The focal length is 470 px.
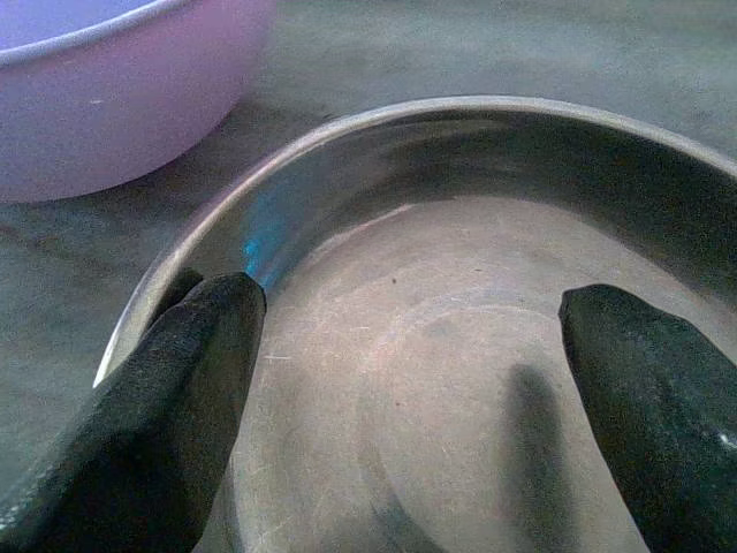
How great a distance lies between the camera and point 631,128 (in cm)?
12.7

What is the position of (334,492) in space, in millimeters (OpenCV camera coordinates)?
(-8, 48, 102)

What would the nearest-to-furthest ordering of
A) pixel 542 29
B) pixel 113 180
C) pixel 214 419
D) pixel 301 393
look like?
pixel 214 419 → pixel 301 393 → pixel 113 180 → pixel 542 29

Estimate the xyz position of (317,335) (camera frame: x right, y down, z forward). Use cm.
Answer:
(-1.4, 1.7, 12.3)

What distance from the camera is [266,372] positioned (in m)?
0.117

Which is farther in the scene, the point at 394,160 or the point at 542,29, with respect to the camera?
the point at 542,29

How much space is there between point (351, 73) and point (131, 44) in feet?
0.318

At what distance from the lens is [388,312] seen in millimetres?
126

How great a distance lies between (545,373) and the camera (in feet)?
0.379

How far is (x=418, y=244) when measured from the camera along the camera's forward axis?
0.445ft

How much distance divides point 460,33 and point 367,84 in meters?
0.053

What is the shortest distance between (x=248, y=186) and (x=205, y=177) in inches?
1.79

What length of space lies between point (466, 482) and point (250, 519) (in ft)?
0.155

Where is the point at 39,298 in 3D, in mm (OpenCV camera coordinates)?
(-90, 8, 128)

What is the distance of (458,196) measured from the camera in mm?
141

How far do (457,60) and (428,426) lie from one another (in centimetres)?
14.9

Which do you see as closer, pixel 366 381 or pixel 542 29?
pixel 366 381

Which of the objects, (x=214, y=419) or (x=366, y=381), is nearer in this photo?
(x=214, y=419)

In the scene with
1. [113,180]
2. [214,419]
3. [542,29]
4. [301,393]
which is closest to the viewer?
[214,419]

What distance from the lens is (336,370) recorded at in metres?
0.117

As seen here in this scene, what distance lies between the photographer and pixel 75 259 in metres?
0.135

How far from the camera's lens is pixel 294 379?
0.116 meters

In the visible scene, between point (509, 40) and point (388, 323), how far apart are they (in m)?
0.145
